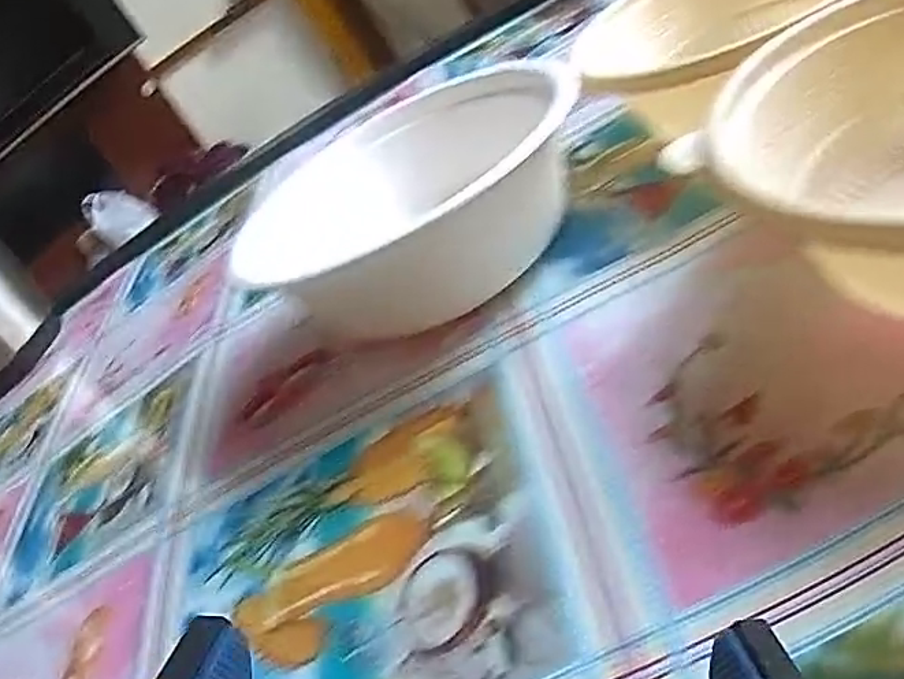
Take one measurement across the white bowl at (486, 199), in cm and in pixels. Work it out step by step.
Physical span: about 10.6 cm
Opposite edges: (292, 294), (562, 122)
Span in pixels = sqrt((562 - 292)^2 + (294 - 122)^2) = 320 px
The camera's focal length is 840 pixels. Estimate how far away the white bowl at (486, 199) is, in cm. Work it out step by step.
Distance = focal length * physical span / span in pixels = 840 * 10.6 / 320 = 27.8 cm
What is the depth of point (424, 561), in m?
0.227
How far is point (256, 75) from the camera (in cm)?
234.3
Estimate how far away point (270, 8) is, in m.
2.231
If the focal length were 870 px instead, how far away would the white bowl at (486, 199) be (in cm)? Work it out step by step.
Distance = focal length * physical span / span in pixels = 870 * 10.6 / 320 = 28.8 cm
